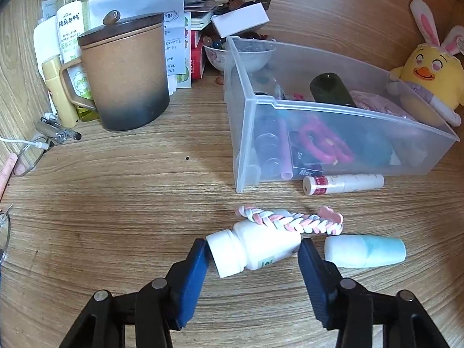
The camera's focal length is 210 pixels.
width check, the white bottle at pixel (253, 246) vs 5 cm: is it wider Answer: no
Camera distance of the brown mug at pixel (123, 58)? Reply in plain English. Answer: The depth is 12.1 cm.
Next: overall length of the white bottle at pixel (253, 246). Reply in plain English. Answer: Probably 4.1 cm.
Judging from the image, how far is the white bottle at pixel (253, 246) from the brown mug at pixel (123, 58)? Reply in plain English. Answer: The distance is about 17.7 cm.
